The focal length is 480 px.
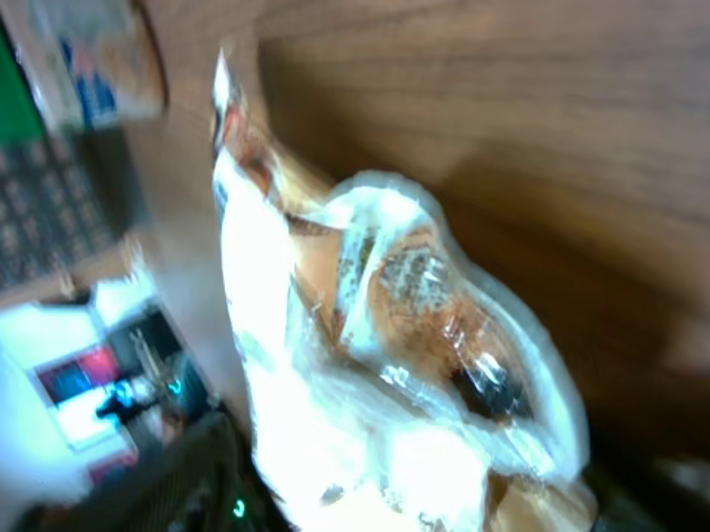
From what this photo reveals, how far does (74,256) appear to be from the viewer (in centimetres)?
49.9

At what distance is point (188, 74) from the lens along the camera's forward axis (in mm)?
223

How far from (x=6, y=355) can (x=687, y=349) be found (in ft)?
11.337

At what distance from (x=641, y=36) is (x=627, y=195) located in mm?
21

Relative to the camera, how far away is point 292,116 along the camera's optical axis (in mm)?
148

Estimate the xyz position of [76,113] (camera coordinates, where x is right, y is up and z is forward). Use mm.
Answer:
(-137, 76, 248)

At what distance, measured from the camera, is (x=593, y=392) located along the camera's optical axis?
0.271 feet

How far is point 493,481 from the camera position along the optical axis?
8.7cm

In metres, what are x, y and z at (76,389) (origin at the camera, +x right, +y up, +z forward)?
(-1.546, -0.690, 2.806)

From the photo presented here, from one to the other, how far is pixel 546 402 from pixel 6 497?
362.0 centimetres

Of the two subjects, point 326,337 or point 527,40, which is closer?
point 527,40

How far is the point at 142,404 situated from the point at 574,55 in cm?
264.5

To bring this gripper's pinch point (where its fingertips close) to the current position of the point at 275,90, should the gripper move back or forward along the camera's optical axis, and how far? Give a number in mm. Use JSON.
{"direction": "forward", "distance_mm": 57}

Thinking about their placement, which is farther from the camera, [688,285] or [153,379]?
[153,379]

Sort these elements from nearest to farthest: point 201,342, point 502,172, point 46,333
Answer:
point 502,172, point 201,342, point 46,333

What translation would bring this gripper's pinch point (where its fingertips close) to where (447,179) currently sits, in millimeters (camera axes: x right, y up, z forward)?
(11, 52, 3)

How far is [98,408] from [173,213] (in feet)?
8.192

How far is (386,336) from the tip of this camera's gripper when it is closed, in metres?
0.021

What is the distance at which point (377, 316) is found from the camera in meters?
0.098

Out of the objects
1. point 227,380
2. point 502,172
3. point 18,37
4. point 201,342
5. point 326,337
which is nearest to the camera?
point 502,172

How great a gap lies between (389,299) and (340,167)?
2.00 inches

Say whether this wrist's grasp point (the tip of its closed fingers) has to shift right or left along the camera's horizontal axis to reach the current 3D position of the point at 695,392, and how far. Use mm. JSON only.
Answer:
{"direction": "right", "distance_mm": 42}

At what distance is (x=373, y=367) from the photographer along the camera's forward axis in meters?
0.097

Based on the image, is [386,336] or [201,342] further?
[201,342]

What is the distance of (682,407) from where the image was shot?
2.71 inches

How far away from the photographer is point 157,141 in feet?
1.097

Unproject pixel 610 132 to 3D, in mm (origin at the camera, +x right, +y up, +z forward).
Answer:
(36, 19, 65)
